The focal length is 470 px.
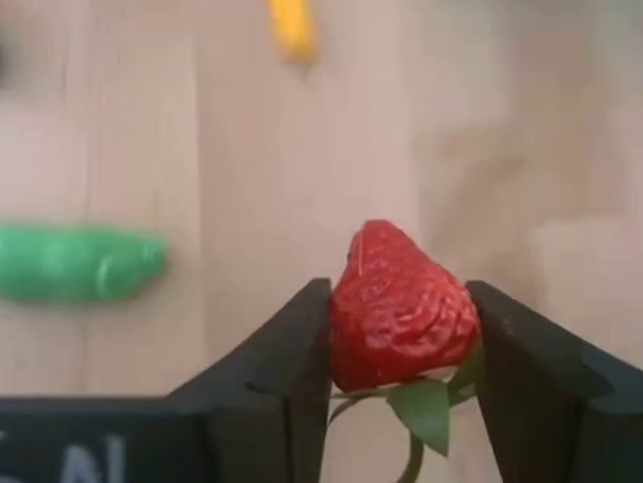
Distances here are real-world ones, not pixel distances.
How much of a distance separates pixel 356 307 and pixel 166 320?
0.426ft

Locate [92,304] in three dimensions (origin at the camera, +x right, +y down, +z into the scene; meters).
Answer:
(-0.093, 0.026, 0.199)

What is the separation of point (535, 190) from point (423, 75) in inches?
2.87

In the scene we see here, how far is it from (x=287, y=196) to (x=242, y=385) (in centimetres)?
14.8

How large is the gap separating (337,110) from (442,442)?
0.160m

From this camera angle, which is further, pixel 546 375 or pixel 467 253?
pixel 467 253

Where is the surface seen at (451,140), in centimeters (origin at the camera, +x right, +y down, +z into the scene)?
(5.8, -4.5, 20.9)

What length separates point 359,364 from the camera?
87mm

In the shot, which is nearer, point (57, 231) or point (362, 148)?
point (57, 231)

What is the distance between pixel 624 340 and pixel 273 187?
0.534ft

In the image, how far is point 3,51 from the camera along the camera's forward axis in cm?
21.9

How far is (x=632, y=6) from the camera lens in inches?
8.57

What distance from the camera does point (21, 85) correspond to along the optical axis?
216 mm

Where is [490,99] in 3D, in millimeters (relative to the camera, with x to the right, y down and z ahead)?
(78, -65, 212)

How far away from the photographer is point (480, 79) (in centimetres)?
21.3

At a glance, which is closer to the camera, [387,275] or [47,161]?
[387,275]

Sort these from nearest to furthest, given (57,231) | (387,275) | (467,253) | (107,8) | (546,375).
(546,375) < (387,275) < (57,231) < (467,253) < (107,8)

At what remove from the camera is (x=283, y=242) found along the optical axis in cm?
20.2

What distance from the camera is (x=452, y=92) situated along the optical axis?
0.212 metres

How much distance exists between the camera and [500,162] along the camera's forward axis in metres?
0.207

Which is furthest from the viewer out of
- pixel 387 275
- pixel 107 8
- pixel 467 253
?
pixel 107 8

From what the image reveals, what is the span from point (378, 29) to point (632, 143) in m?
0.128

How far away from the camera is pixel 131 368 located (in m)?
0.194
